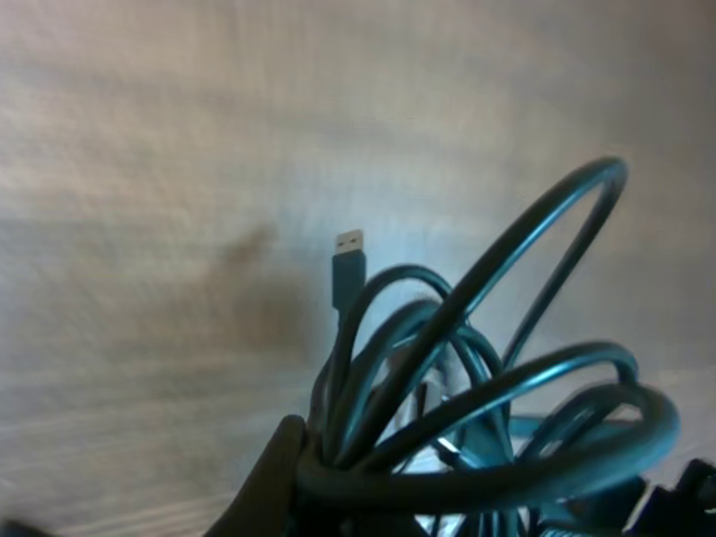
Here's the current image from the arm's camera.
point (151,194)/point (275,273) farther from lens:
point (275,273)
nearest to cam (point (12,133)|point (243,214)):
point (12,133)
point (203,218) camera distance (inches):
8.0
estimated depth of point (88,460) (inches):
7.2
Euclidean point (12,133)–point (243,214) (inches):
3.6
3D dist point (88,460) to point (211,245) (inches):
3.9
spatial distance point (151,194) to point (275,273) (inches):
2.6
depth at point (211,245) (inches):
8.1
